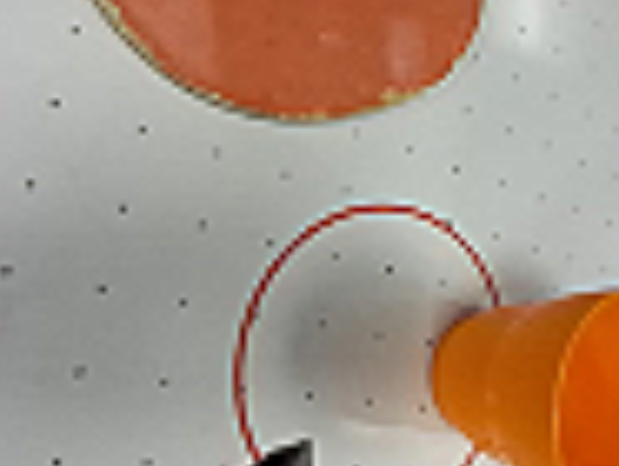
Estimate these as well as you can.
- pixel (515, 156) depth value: 269 millimeters
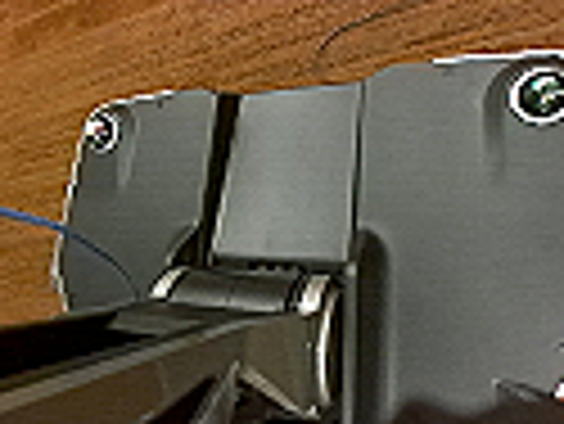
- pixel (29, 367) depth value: 225 millimeters
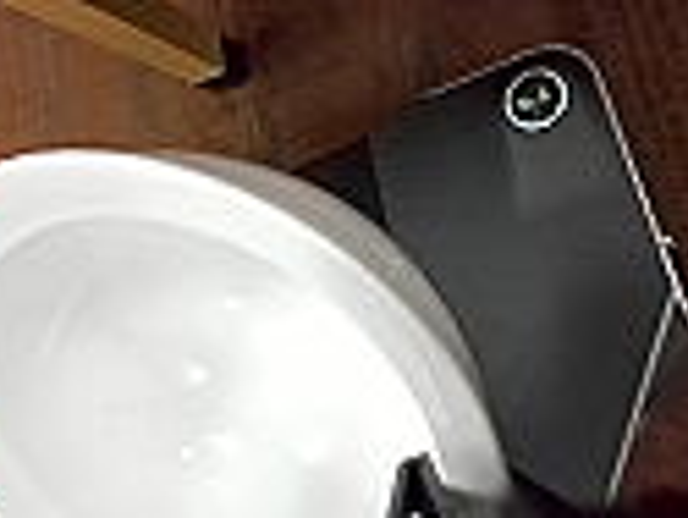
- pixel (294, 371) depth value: 161 millimeters
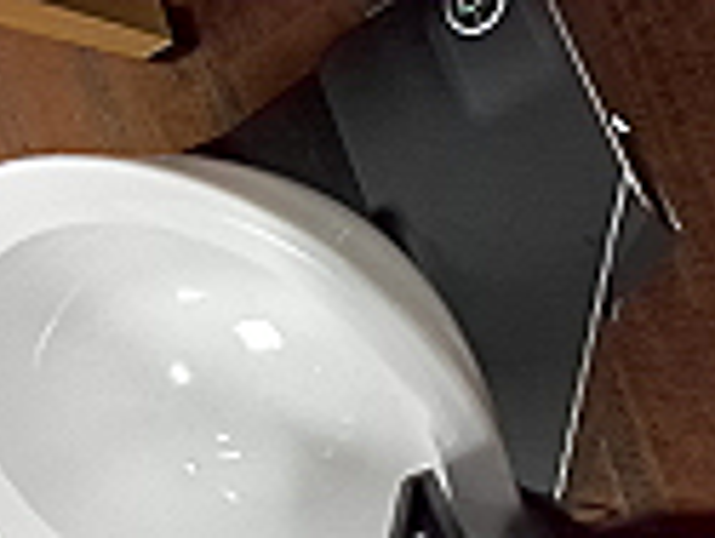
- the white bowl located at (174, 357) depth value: 165 millimeters
